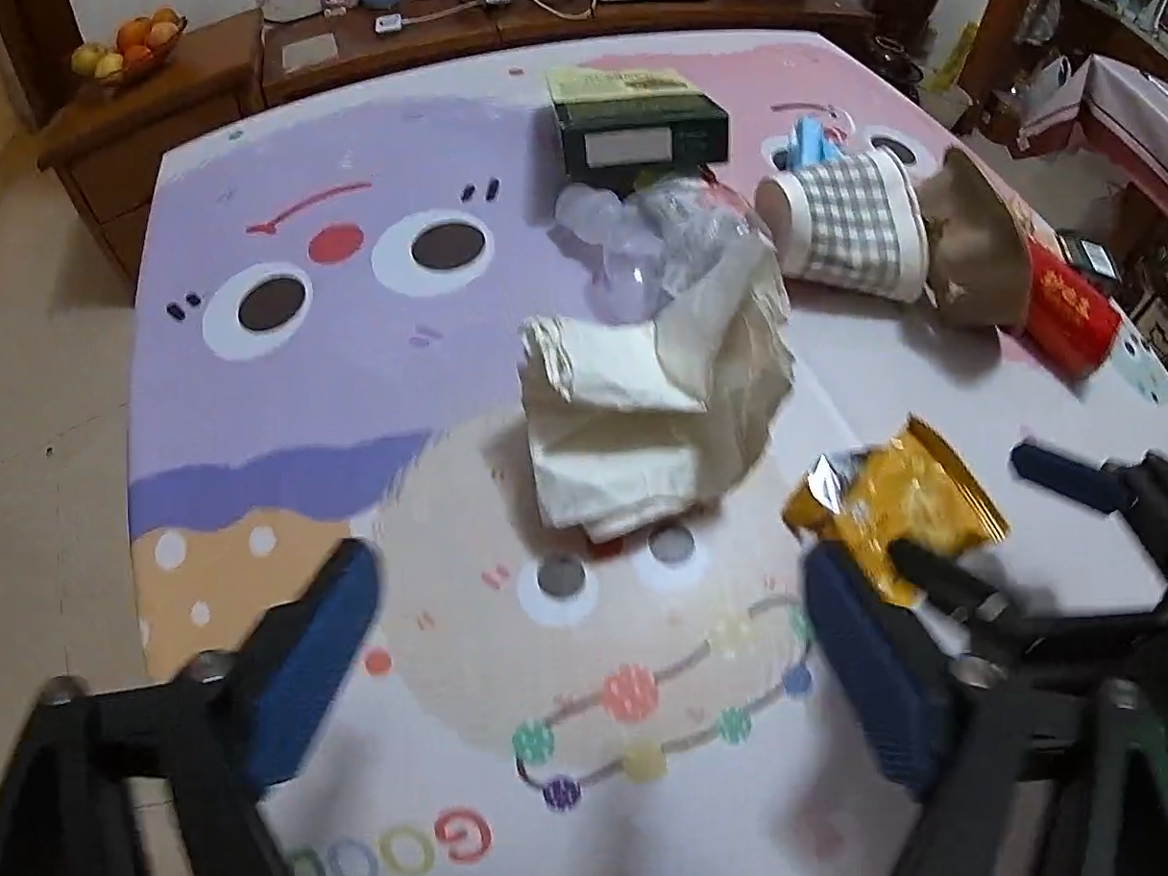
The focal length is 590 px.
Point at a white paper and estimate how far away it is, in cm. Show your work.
Position in the image: (647, 421)
Edges: (529, 445), (785, 347)
Size in pixels = √((785 - 529)² + (445 - 347)²) = 274 px
Actual size ≈ 9.4 cm
Depth = focal length · actual size / size in pixels = 590 · 9.4 / 274 = 20.2 cm
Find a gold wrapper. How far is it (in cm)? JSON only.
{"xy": [910, 486], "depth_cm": 21.4}
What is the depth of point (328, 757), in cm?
16.7
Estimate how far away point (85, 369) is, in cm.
100.6
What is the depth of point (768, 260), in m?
0.20
